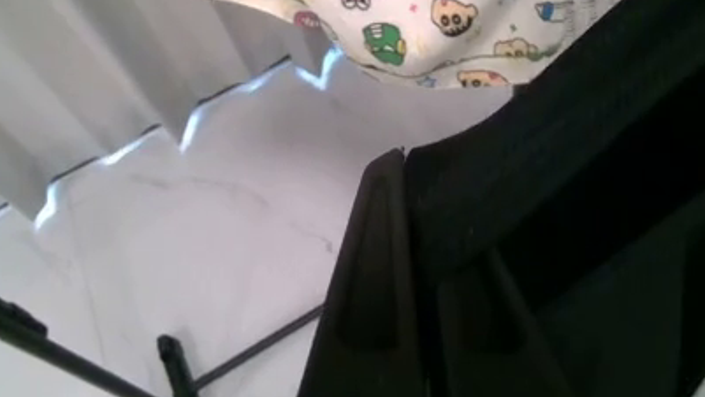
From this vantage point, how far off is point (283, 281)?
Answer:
Somewhere near 116.4 centimetres.
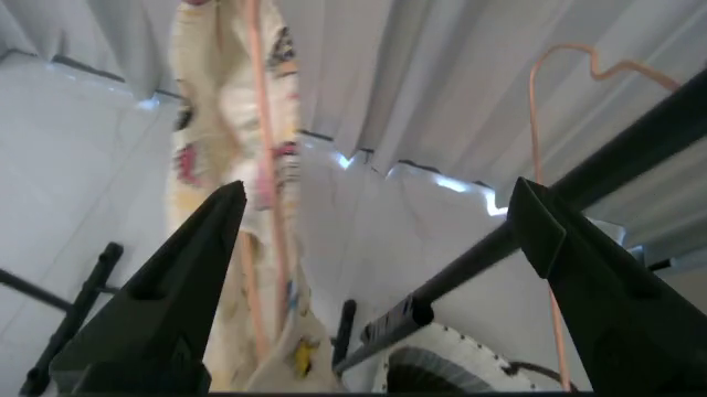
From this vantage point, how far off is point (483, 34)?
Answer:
Somewhere near 84.0 centimetres.
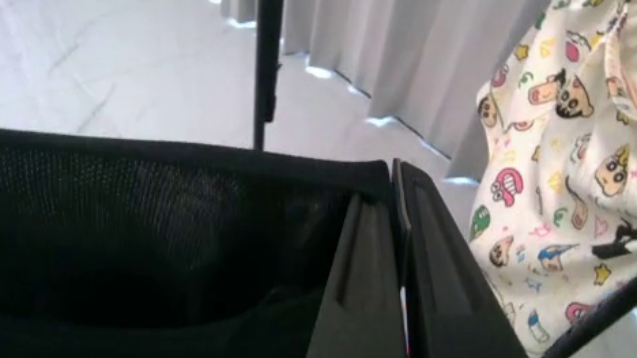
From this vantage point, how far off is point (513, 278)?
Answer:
Somewhere near 51.7 centimetres.
